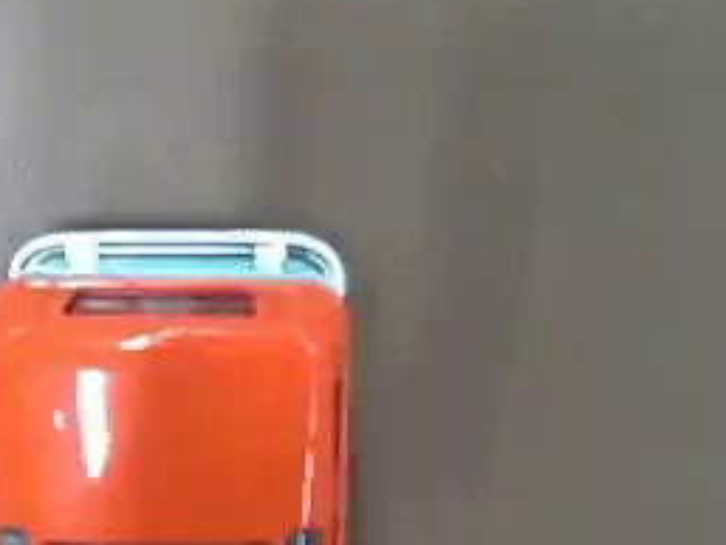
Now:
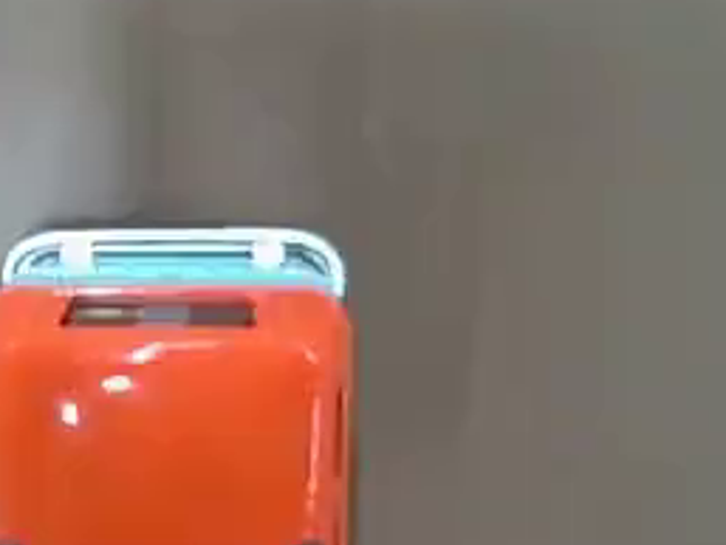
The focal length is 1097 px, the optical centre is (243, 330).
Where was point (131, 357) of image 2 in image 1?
moved
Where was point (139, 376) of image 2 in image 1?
moved
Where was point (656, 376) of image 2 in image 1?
out of view
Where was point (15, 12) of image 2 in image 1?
out of view
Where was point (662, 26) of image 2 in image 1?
out of view
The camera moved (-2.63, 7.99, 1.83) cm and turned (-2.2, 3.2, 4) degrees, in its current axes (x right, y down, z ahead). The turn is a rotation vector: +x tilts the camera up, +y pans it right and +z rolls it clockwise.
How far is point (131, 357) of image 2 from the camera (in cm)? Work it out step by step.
Match in image 1: it moved, so can't triangulate
Estimated depth: about 11.5 cm
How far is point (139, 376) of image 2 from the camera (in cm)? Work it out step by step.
Match in image 1: it moved, so can't triangulate
Estimated depth: about 11.5 cm
